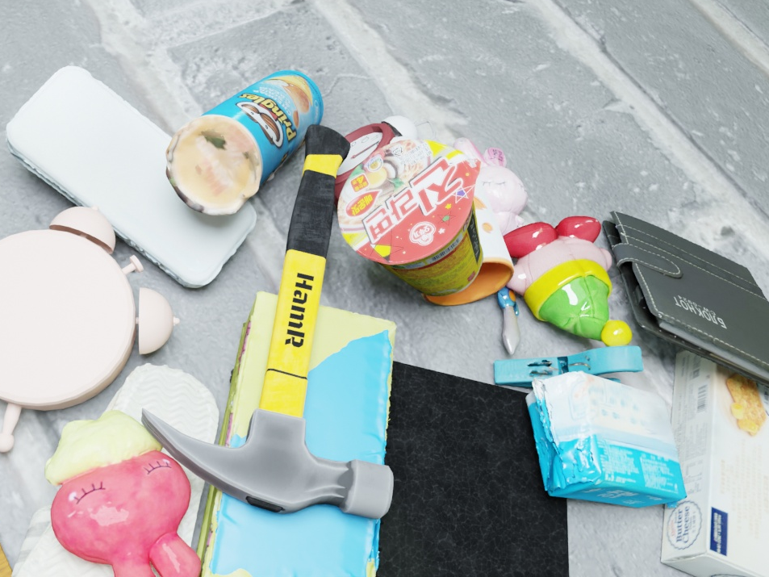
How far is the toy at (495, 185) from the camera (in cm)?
73.4
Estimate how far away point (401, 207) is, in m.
0.52
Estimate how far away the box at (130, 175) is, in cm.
61.8
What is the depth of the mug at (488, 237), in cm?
67.1
